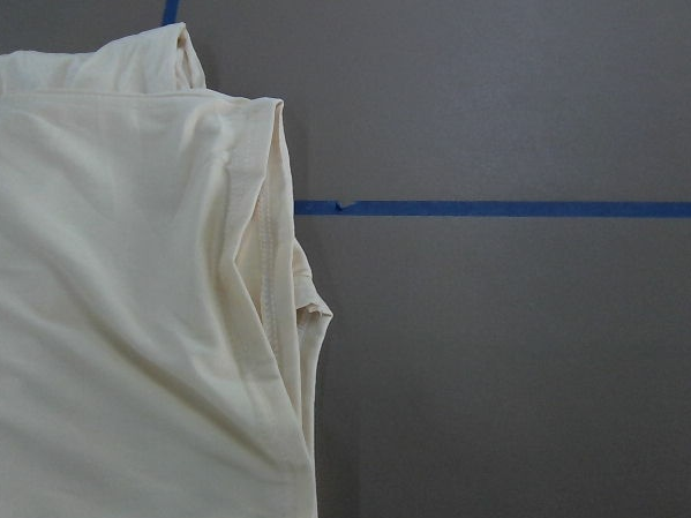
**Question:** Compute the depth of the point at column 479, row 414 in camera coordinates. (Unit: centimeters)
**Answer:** 27.9 cm.

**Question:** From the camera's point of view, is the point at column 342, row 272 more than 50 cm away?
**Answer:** Nope.

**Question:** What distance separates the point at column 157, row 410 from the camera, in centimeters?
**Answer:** 27.8 cm.

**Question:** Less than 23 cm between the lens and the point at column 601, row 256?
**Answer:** Nope.

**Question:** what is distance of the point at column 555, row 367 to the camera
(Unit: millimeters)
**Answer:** 286 mm.

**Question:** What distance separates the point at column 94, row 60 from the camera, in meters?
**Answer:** 0.368 m.

